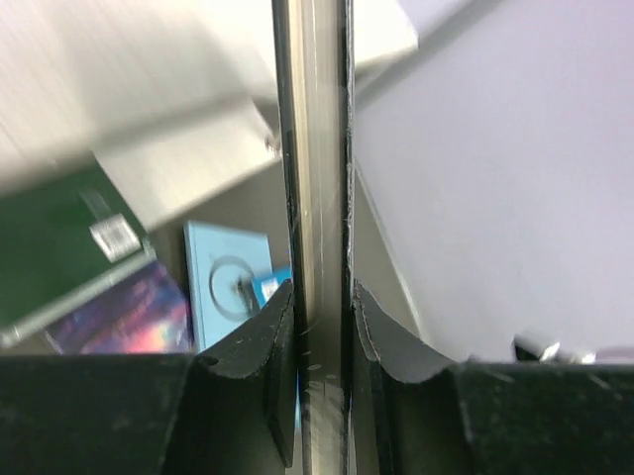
If your eyes travel up the frame, which of the book at (140, 316) or the white label at (113, 235) is the final one they meet? The white label
A scanner reads this picture one horizontal line at a time, beginning with the top line. Which of the book at (140, 316) or the white label at (113, 235) does it reach first? The white label
